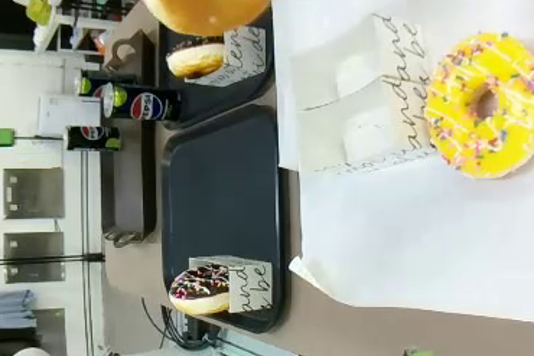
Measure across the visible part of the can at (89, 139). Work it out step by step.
True span ≈ 11.3 cm
Edges: (65, 139), (120, 139)
Span in pixels = 120 - 65 = 55 px
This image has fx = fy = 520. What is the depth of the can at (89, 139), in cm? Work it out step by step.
Depth = focal length × true span / span in pixels = 520 × 11.3 / 55 = 106.8 cm
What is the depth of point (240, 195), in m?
0.640
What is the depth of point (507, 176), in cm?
31.7
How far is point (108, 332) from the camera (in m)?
4.098
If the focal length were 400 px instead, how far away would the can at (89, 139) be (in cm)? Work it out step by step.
Depth = focal length × true span / span in pixels = 400 × 11.3 / 55 = 82.2 cm
